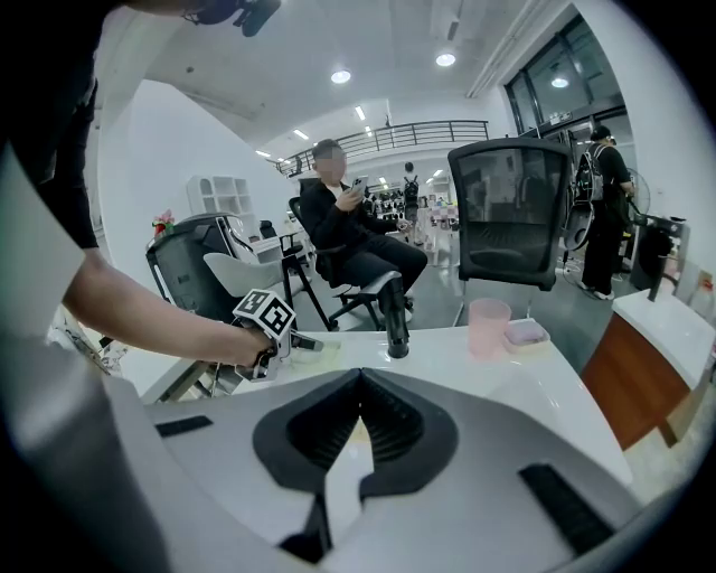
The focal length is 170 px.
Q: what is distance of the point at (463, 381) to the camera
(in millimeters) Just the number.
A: 252
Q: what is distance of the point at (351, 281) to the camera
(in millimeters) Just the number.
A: 984
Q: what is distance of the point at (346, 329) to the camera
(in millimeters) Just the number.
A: 1240
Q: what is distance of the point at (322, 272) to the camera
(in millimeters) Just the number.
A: 1161
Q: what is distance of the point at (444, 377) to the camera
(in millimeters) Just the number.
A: 270
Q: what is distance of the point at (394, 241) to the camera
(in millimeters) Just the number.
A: 1084
